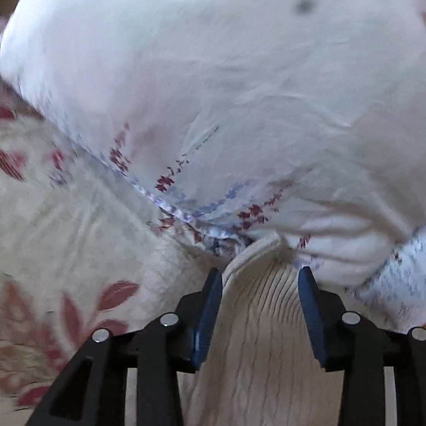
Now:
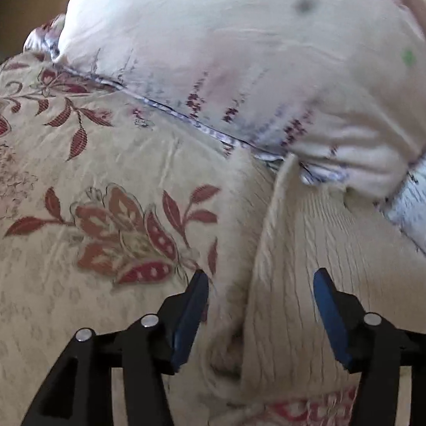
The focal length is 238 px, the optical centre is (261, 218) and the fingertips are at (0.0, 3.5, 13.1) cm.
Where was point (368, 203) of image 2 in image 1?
[338, 288]
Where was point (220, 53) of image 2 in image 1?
[147, 97]
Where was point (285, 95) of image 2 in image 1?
[243, 171]
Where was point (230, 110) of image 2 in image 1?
[163, 178]
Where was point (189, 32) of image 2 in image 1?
[110, 57]
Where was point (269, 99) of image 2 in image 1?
[218, 173]
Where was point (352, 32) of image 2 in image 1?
[367, 82]
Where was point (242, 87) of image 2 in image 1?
[178, 150]
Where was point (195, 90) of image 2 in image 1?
[117, 146]
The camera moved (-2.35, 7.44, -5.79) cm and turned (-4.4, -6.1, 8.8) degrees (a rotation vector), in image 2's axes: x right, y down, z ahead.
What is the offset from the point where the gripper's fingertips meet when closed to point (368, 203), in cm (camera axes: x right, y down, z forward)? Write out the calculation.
In image 1: (338, 288)
Lens distortion: too large to triangulate
Depth ≈ 32.6 cm
Right of the camera ≈ 15.8 cm
Down from the camera ≈ -2.1 cm
From the fingertips = (right, down, depth) - fingertips = (15.8, -2.1, 32.6) - (0.0, 3.5, 13.1) = (15.8, -5.6, 19.5) cm
If I closed now, would that point be between the fingertips? no
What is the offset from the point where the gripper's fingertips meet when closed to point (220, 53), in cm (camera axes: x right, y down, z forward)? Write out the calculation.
In image 1: (147, 97)
Lens distortion: too large to triangulate
Depth ≈ 16.2 cm
Right of the camera ≈ -3.5 cm
Down from the camera ≈ -13.7 cm
From the fingertips = (right, down, depth) - fingertips = (-3.5, -13.7, 16.2) - (0.0, 3.5, 13.1) = (-3.5, -17.2, 3.1) cm
If I closed now, would that point be between the fingertips? no
